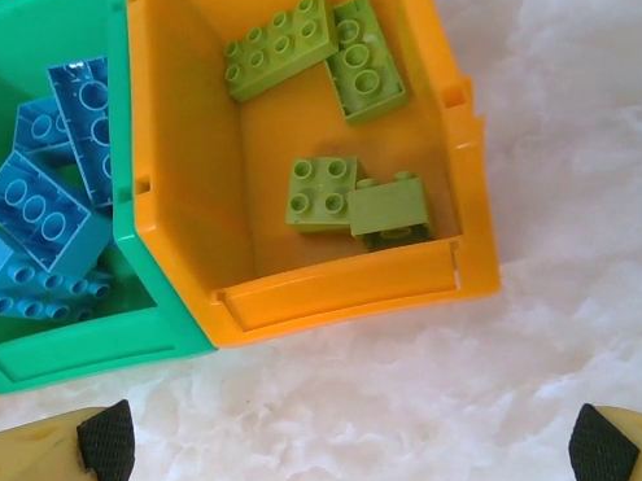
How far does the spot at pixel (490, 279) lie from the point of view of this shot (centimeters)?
18.8
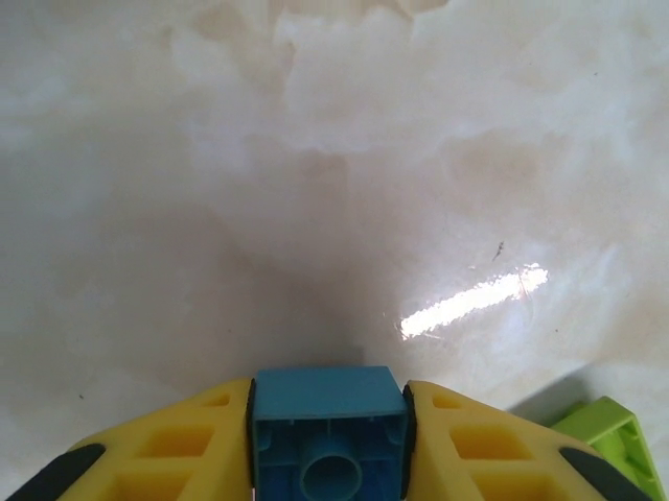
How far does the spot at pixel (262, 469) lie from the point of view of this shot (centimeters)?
8.3
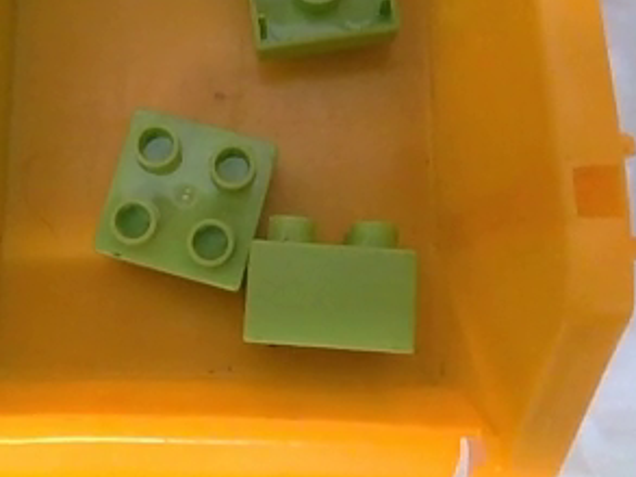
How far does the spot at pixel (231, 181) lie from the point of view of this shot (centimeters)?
17.3
